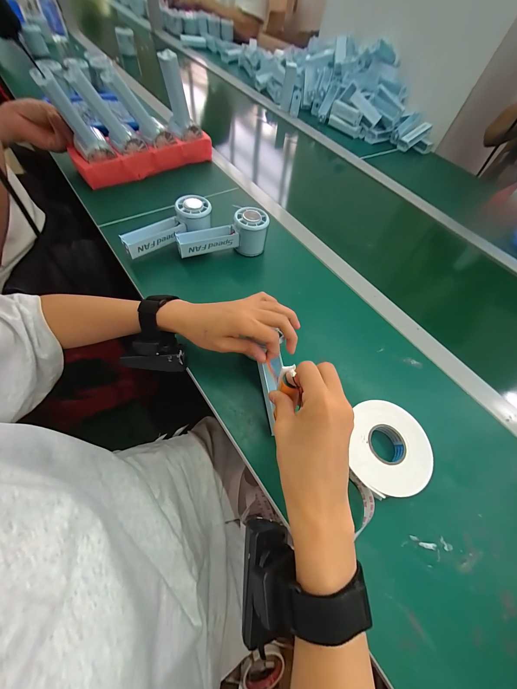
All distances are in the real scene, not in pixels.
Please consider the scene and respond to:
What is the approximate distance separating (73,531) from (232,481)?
260 millimetres

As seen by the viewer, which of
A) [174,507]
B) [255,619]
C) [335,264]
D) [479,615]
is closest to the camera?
[255,619]

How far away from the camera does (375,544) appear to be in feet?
0.829

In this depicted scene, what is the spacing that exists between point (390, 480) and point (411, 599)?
9.7 centimetres

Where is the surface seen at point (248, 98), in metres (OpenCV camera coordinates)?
(-0.034, -0.851, 0.877)

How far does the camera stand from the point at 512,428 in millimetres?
334

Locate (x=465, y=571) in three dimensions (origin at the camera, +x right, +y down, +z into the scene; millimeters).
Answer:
(202, 221, 247)

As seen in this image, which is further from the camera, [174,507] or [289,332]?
[174,507]

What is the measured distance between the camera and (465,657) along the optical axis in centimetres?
21.7

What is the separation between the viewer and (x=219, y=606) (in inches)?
13.17

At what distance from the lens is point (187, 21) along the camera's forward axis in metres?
1.085

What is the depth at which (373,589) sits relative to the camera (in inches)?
9.19

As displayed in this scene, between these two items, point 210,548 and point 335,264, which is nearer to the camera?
point 210,548

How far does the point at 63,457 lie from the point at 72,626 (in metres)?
0.169

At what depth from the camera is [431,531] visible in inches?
10.33

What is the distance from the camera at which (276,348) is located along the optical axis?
0.905 ft

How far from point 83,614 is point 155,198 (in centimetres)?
58.9

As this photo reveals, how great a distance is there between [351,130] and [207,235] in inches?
27.51

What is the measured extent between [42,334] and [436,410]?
0.497 meters

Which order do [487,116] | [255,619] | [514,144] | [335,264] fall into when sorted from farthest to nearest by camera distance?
[487,116]
[514,144]
[335,264]
[255,619]

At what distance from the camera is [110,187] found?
496 mm

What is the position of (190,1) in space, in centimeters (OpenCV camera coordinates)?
(-31.1, -157.4, 116.2)

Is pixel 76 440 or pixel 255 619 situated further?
pixel 76 440
